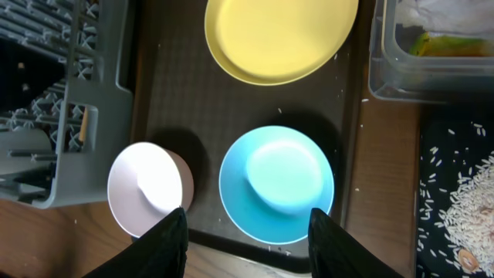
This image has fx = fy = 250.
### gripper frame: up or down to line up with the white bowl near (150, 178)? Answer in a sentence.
To aim directly at the white bowl near (150, 178), the end effector must shift, in its own frame, down.

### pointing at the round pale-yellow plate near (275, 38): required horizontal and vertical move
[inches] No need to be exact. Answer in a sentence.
To line the gripper up with the round pale-yellow plate near (275, 38), it should move 1 inch to the right and 2 inches up.

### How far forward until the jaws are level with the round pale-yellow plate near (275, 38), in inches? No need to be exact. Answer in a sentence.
The approach-axis offset between the TCP and the round pale-yellow plate near (275, 38) is 10 inches.

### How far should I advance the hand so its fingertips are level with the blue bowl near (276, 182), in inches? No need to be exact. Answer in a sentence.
The blue bowl near (276, 182) lies ahead of the gripper tips, along the gripper axis, by 7 inches.

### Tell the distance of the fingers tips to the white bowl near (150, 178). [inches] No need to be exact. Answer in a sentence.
The white bowl near (150, 178) is located 12 inches from the end effector's fingertips.

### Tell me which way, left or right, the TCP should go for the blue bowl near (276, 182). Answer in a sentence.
Relative to my fingers, the blue bowl near (276, 182) is on my right.

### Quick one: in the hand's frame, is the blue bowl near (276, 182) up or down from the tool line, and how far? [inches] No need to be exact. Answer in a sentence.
The gripper's vertical error to the blue bowl near (276, 182), expressed in its own frame, is 4 inches down.

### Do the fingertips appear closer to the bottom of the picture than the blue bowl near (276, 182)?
Yes.

